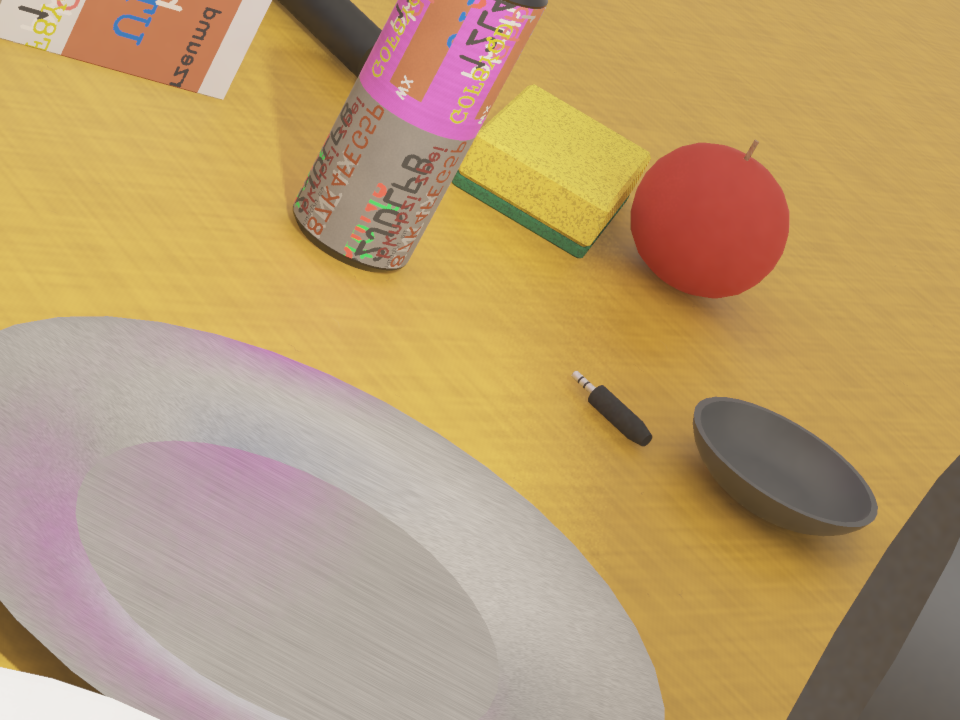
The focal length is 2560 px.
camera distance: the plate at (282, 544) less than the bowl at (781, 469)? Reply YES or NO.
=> YES.
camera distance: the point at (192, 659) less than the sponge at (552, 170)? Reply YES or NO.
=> YES.
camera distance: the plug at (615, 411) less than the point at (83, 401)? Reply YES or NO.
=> NO.
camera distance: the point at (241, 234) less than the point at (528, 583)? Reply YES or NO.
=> NO.
